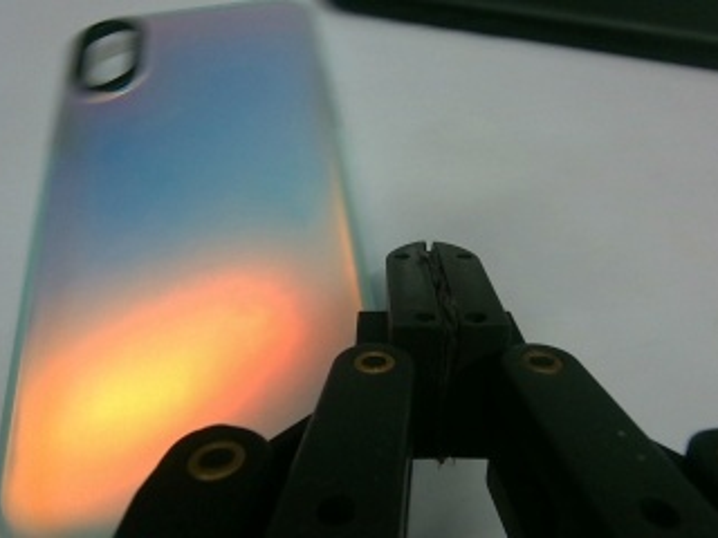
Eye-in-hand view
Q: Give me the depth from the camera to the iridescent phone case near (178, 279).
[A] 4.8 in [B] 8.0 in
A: [A] 4.8 in
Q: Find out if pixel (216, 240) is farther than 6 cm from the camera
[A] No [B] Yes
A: [B] Yes
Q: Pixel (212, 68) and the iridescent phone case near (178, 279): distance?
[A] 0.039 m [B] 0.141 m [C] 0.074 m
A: [C] 0.074 m
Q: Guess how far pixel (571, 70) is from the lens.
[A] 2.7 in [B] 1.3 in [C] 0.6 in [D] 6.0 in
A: [D] 6.0 in
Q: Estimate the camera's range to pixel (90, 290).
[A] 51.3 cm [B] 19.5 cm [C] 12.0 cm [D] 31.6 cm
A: [C] 12.0 cm
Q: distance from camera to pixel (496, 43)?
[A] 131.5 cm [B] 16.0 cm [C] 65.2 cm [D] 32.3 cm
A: [B] 16.0 cm
